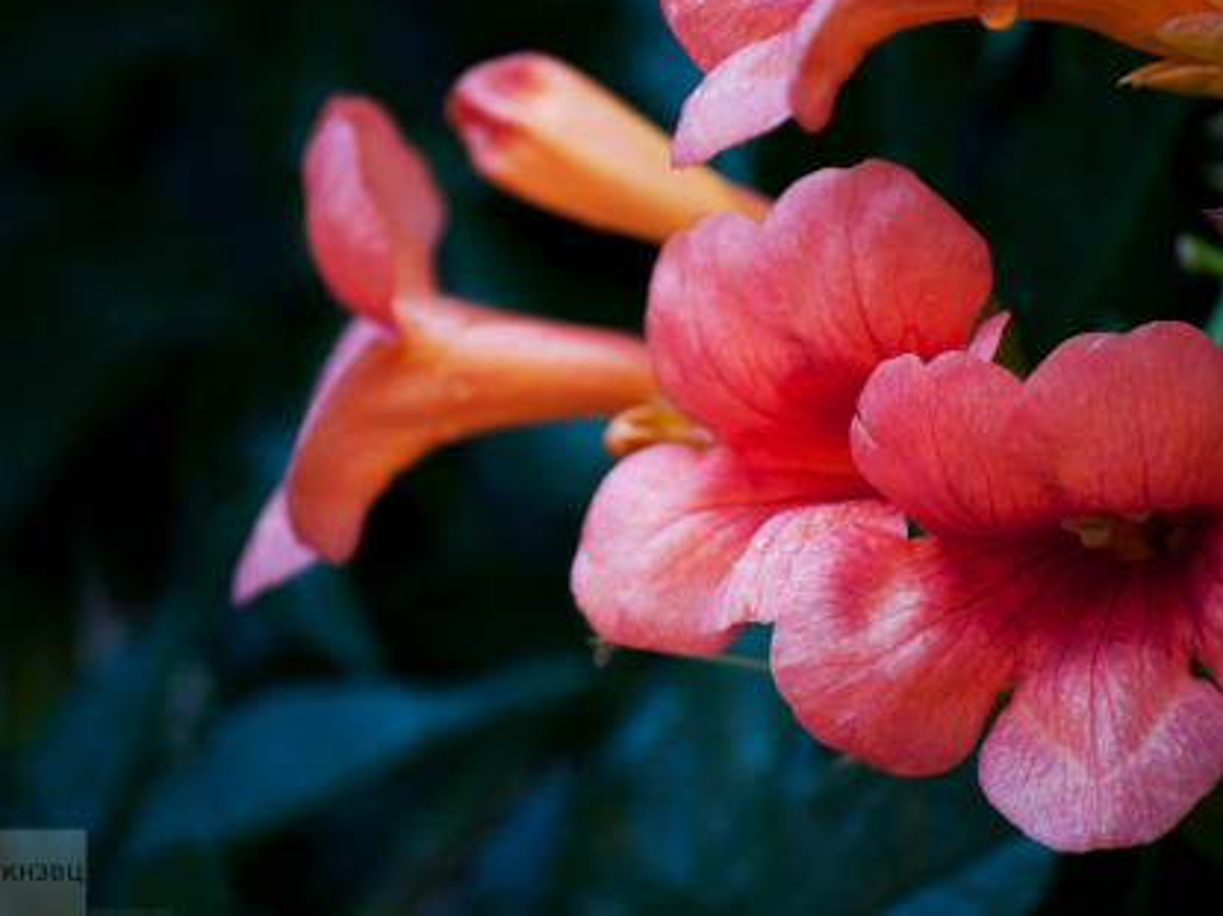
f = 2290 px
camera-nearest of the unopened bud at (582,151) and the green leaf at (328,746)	The unopened bud
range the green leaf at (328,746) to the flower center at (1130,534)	13.4cm
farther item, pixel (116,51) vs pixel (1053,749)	Pixel (116,51)
